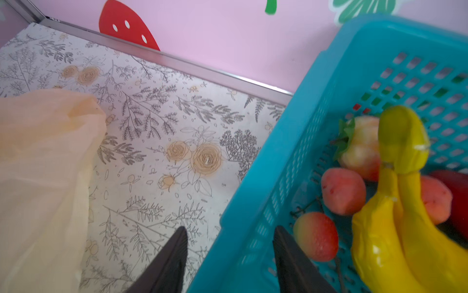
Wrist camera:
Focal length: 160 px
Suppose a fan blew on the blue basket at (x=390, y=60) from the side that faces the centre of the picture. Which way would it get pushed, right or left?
right
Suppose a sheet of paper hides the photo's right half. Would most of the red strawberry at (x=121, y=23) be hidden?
no
